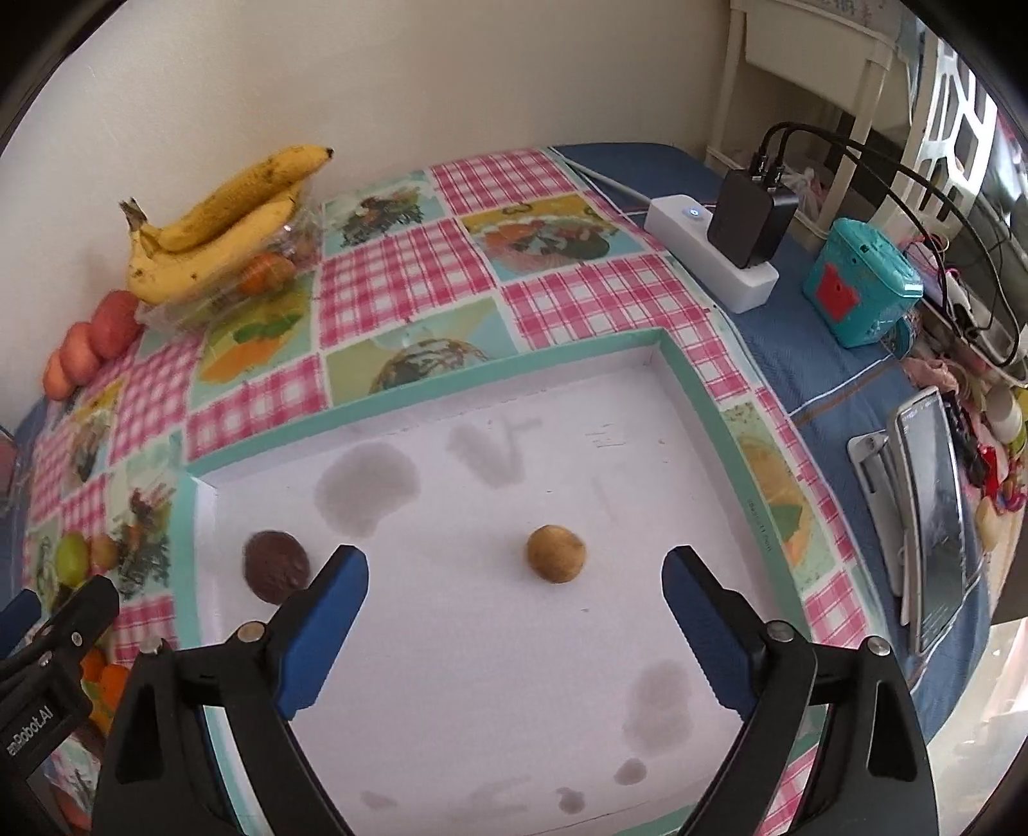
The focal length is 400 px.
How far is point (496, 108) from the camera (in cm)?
31.6
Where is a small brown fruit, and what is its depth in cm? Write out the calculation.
Location: (554, 552)
Edge pixels: (530, 537), (580, 570)
Span in pixels = √((580 − 530)² + (570 − 537)²) = 60 px
Real span ≈ 2.5 cm
Distance from the camera = focal length × real span / span in pixels = 400 × 2.5 / 60 = 16.7 cm
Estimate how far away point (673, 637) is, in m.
0.154
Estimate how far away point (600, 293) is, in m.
0.238
